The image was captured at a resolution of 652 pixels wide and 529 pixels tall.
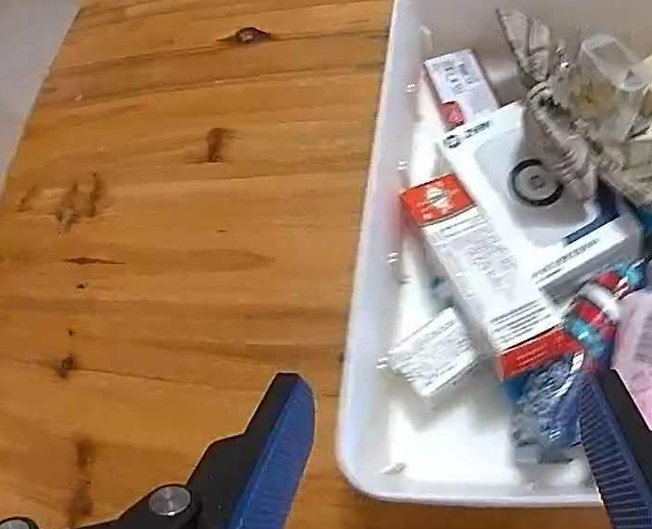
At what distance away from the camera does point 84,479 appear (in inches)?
14.25

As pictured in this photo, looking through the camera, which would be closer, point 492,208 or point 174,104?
point 492,208

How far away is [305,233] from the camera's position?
0.385m

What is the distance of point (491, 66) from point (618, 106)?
112 mm

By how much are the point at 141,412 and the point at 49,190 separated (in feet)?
0.732

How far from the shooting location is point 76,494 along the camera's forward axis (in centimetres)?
36.0

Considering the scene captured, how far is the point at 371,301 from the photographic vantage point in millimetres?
282

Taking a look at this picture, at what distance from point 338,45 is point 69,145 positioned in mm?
256

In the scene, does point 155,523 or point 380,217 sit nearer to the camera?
point 155,523

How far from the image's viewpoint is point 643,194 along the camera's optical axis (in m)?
0.274

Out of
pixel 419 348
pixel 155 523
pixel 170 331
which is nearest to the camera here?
pixel 155 523

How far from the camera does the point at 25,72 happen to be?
164.9 centimetres

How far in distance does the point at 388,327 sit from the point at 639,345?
5.34 inches

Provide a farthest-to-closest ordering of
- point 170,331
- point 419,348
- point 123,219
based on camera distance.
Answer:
point 123,219 → point 170,331 → point 419,348

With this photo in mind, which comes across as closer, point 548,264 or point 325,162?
point 548,264

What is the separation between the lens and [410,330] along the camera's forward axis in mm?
338

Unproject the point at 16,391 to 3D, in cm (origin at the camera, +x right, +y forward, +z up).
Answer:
(-24.9, 40.4, -10.0)

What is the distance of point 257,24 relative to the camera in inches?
18.85

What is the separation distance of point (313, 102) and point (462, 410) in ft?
0.816

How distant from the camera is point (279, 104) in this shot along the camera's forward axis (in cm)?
43.5

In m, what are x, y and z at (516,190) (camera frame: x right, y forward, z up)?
(0.109, 0.320, 0.043)

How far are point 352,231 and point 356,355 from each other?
136 mm

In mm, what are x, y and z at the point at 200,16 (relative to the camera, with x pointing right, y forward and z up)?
(-127, 505, 229)
